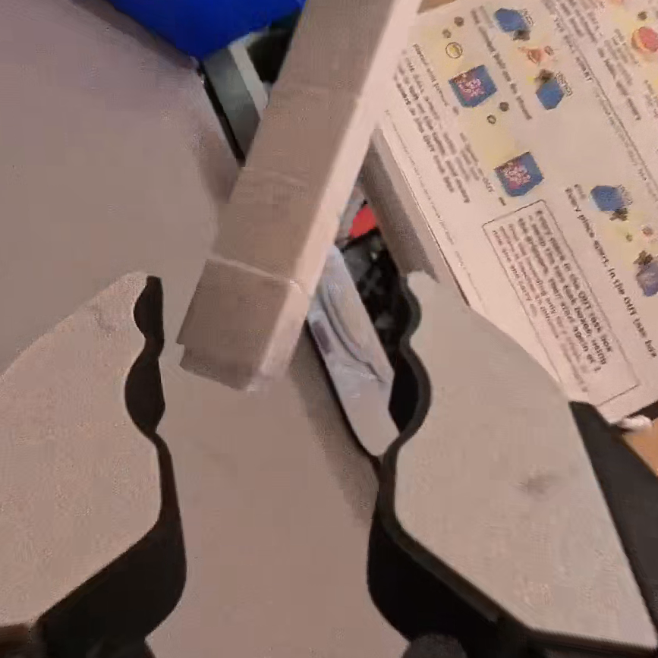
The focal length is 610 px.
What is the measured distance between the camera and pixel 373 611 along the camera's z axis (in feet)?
1.092

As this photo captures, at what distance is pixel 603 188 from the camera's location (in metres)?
0.400

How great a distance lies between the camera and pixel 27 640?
60mm

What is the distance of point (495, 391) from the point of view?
0.096 m

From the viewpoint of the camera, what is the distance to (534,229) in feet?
1.272

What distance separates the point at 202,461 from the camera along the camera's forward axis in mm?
251

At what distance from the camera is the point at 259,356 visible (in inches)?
4.62

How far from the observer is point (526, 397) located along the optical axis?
0.312ft

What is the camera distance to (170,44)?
1.438ft
